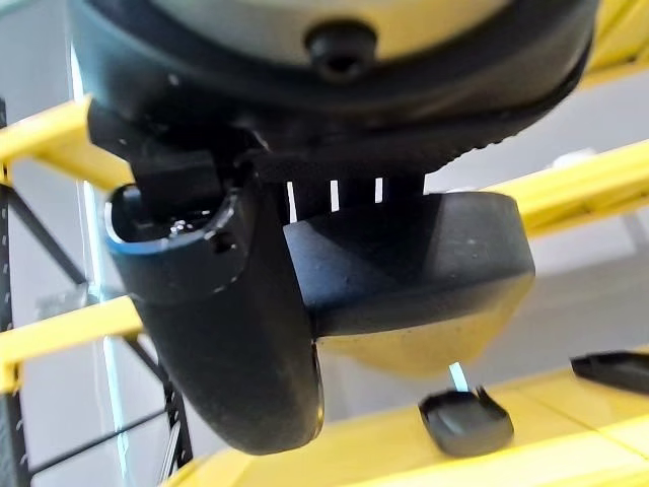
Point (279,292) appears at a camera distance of 68 mm.
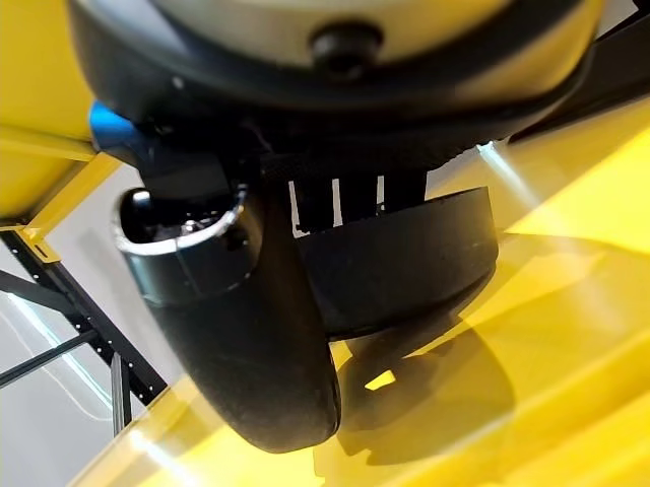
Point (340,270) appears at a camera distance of 84 mm.
